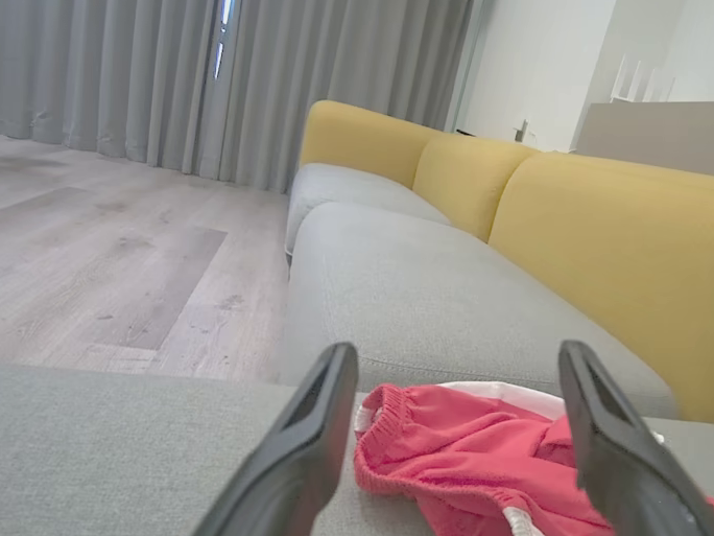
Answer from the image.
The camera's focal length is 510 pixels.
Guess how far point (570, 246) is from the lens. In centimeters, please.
118.3 centimeters
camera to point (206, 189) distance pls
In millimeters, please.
3166 millimeters
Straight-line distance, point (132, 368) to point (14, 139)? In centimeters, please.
283.5 centimeters
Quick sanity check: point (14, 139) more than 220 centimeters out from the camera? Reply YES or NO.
YES
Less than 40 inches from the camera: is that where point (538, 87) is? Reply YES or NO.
NO
